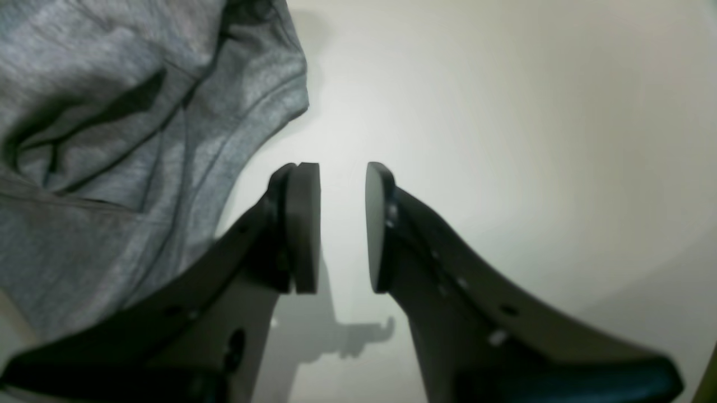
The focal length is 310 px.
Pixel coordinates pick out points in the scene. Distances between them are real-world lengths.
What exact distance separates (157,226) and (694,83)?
0.412 metres

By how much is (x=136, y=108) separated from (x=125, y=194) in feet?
0.158

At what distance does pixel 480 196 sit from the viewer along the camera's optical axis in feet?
0.723

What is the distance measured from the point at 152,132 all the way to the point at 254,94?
6.1cm

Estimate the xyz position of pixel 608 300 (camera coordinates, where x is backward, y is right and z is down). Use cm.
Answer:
(-24.9, 20.3, 8.1)

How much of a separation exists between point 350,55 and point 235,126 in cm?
8.5

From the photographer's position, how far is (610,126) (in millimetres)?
235

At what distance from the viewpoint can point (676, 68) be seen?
0.243 meters

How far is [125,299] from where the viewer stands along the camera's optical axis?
0.543 feet

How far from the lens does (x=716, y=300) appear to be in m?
0.272

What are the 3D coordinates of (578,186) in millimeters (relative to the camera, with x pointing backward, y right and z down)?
(-234, 167, -12)

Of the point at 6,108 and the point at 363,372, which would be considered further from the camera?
the point at 363,372

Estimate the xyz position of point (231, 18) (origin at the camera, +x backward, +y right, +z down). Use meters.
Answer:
(-0.171, -0.072, -0.103)

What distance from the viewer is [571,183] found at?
23.2cm

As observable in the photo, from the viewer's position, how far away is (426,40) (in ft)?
0.664

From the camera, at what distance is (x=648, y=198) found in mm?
248

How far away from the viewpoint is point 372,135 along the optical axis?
0.662 ft

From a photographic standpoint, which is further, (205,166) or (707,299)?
(707,299)

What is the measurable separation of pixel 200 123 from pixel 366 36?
0.115m

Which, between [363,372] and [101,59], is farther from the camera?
[363,372]

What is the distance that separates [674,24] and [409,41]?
22.4 cm
